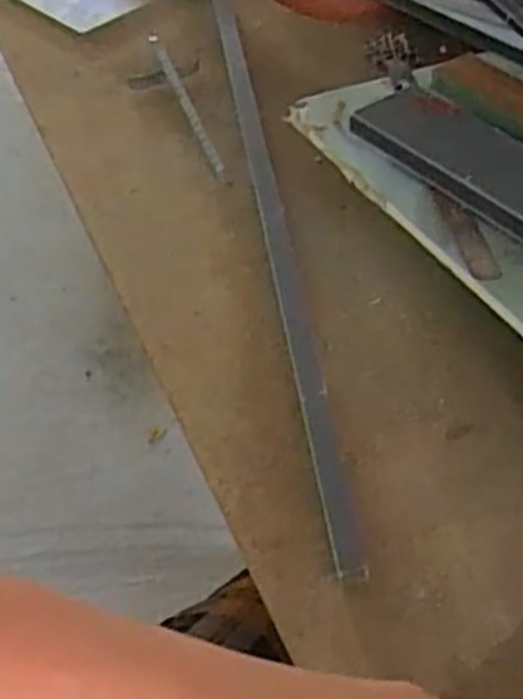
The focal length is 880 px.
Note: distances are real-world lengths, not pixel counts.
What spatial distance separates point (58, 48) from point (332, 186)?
0.334 m

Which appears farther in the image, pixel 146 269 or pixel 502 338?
pixel 146 269

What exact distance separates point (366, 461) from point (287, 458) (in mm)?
48

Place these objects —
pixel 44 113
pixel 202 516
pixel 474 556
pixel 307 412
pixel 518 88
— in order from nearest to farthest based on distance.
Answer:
1. pixel 474 556
2. pixel 307 412
3. pixel 518 88
4. pixel 44 113
5. pixel 202 516

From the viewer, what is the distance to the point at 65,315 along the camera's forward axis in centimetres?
140.3

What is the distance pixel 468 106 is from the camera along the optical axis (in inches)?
25.58

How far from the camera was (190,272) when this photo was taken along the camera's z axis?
25.44 inches

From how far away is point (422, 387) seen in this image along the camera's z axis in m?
0.564

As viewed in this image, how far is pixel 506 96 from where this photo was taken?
25.64 inches

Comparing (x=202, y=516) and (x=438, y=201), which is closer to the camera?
(x=438, y=201)

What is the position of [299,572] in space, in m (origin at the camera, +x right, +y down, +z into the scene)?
(0.022, 0.124, 0.495)

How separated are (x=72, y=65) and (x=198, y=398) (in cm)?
40.7

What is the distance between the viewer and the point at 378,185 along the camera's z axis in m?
0.626

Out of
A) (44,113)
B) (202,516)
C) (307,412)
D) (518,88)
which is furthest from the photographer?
(202,516)

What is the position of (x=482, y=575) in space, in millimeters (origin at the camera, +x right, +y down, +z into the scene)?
(122, 125, 481)

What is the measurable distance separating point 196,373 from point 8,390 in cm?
80.4

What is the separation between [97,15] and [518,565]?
658 mm

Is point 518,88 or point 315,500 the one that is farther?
point 518,88

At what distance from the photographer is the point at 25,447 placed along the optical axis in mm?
1275

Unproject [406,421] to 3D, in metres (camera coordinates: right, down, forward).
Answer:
(0.092, 0.045, 0.551)

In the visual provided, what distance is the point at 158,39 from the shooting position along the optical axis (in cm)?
81.9

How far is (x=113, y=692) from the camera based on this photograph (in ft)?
0.981

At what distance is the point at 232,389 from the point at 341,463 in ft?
0.297
